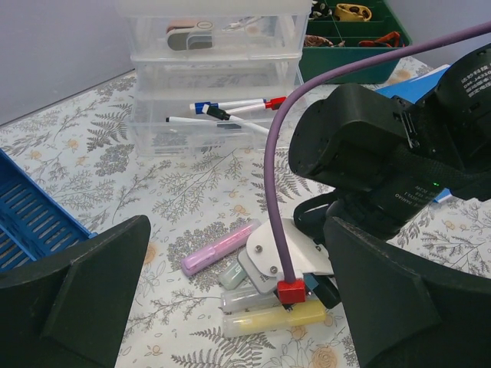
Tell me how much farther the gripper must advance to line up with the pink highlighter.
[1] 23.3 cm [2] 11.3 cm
[2] 11.3 cm

